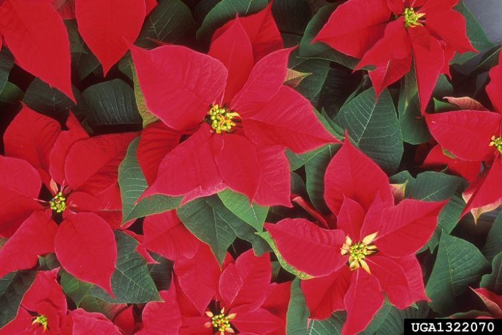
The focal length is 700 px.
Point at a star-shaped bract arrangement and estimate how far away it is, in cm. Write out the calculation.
Pixel: (223, 114)
Endpoints: (177, 195), (274, 24)
Apparent size = √((274 − 177)² + (195 − 24)²) = 197 px
Real size ≈ 23.0 cm
Depth = focal length × real size / apparent size = 700 × 23.0 / 197 = 81.7 cm
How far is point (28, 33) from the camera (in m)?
0.80
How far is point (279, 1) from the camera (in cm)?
95.5
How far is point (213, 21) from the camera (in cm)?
89.4
